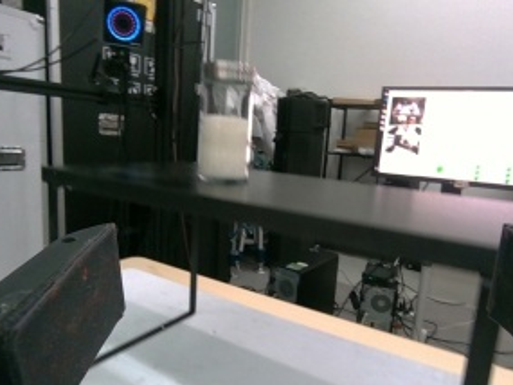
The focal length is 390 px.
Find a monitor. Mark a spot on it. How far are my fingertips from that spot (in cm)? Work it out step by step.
Where the fingertips would meet: pixel (299, 237), depth ≈ 11.2 cm
Monitor: pixel (463, 135), depth ≈ 142.3 cm
Forward = object depth − fingertip depth = 142.3 − 11.2 = 131.1 cm
Right of the fingertips ≈ 70.5 cm
Down from the fingertips ≈ -29.5 cm
Distance = √(forward² + right² + down²) = √(131.1² + 70.5² + (-29.5)²) = 151.7 cm
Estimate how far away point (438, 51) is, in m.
2.803
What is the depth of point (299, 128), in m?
2.492
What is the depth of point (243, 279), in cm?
255.3
